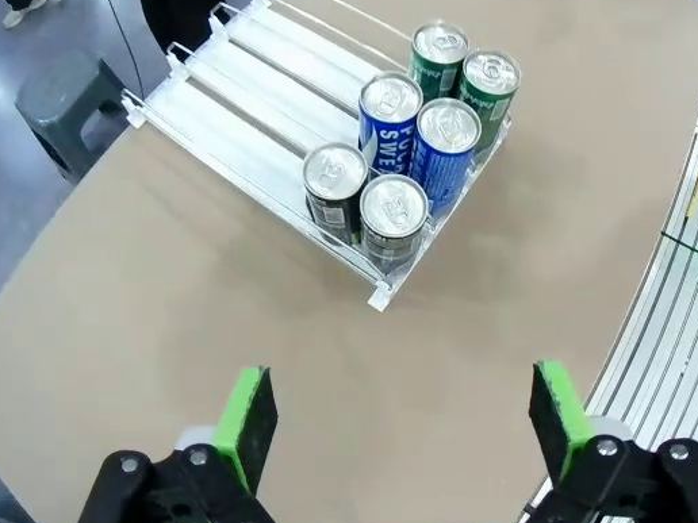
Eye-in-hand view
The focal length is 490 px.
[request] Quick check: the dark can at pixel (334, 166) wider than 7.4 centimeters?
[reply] no
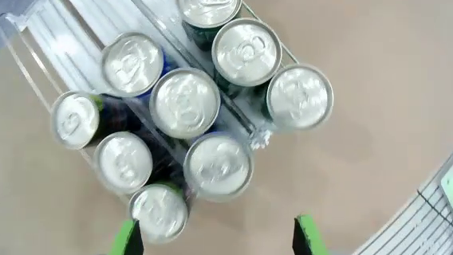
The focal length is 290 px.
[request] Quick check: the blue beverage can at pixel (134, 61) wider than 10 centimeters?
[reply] no
